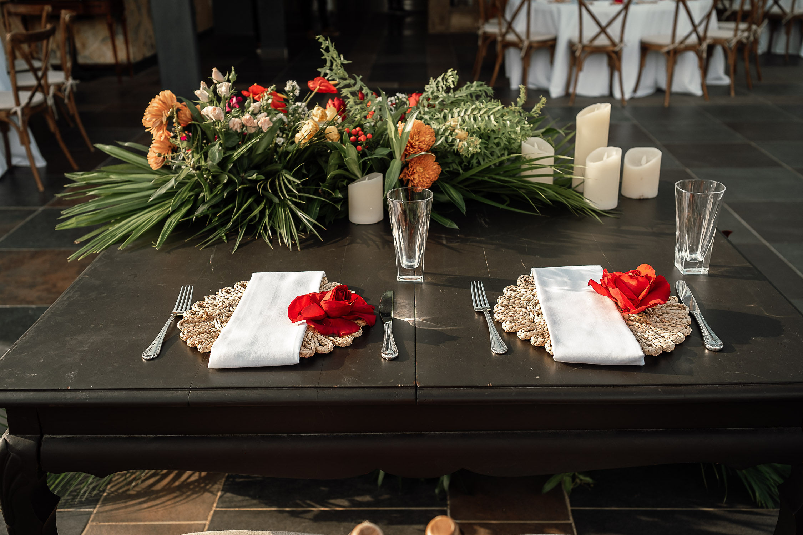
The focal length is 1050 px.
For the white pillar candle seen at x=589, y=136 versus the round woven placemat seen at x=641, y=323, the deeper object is the white pillar candle.
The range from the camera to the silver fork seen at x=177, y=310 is 1.51 m.
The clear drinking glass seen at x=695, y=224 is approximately 0.06 m in width.
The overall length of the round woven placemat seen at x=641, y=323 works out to 0.27 m.
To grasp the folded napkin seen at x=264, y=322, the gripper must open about 0.10 m.
